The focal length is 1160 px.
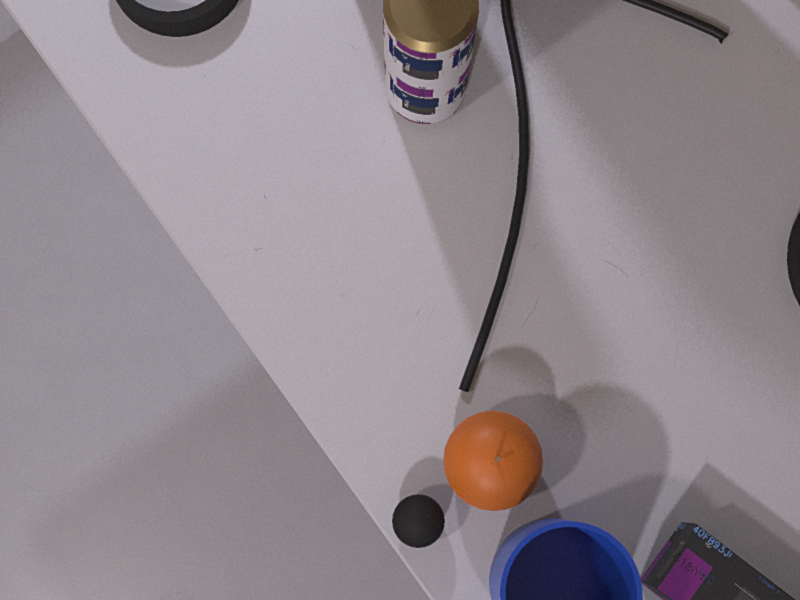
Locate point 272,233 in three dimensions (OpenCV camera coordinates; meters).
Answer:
(-0.082, -0.043, 0.752)

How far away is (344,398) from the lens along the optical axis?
28.91 inches

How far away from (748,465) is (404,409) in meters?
0.218

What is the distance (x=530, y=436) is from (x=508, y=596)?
10.4cm

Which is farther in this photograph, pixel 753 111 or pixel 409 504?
pixel 753 111

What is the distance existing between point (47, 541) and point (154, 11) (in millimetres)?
762

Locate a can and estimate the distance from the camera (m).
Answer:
[428, 56], 0.641 m

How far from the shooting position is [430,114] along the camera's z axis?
740 mm

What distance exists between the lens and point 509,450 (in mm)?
675

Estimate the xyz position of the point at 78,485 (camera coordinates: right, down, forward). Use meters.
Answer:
(-0.365, 0.210, 1.321)

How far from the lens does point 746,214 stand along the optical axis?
2.473 ft

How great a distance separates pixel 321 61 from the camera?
0.770 metres

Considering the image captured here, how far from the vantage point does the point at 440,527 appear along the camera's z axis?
697 mm

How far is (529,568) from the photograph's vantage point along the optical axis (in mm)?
714

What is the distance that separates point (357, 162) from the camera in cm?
75.9

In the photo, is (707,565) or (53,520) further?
(53,520)

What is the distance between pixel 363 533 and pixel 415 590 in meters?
0.086

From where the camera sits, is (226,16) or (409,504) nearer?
(409,504)
